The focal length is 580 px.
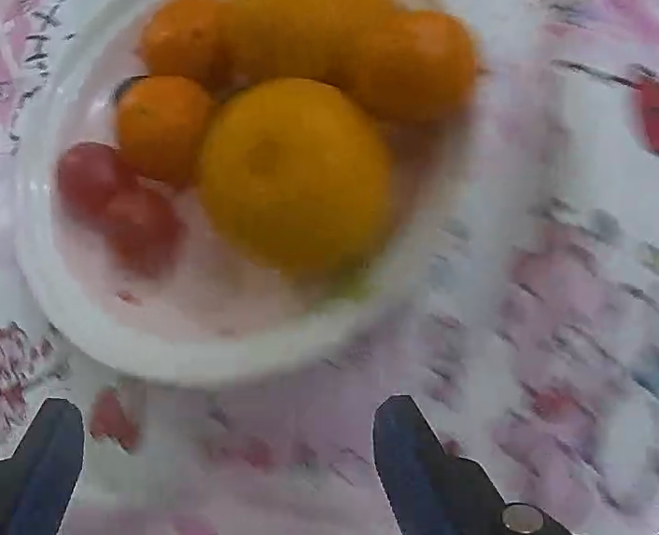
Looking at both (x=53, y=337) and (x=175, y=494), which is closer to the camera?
(x=175, y=494)

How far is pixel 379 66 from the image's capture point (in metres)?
0.17

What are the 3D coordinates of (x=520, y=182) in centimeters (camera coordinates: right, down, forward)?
(6.3, -2.7, 18.0)

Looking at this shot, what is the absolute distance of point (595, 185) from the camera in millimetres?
163

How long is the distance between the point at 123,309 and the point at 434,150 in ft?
0.42

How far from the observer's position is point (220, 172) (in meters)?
0.17

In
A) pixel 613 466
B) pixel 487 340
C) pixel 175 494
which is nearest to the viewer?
pixel 613 466

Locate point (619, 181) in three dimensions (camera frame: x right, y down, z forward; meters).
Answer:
(0.091, -0.026, 0.162)

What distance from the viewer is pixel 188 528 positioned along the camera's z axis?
189 mm

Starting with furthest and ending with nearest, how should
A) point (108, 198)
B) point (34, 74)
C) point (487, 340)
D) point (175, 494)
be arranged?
point (34, 74)
point (108, 198)
point (175, 494)
point (487, 340)

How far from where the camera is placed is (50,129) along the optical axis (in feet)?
0.79

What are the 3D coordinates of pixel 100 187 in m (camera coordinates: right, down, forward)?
(-0.092, -0.033, 0.218)

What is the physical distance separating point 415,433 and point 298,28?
0.452 feet

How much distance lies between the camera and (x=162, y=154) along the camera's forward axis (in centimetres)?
20.8

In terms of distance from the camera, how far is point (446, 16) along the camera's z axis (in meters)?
0.16

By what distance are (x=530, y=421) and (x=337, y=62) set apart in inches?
4.98

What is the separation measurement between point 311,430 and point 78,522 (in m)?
0.10

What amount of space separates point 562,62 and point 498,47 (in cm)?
3.0

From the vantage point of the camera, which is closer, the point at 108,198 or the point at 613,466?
the point at 613,466

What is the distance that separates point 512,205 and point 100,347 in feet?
0.49

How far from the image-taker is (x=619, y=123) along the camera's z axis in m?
0.17

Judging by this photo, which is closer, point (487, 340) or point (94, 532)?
point (487, 340)

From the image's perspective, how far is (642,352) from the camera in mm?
152
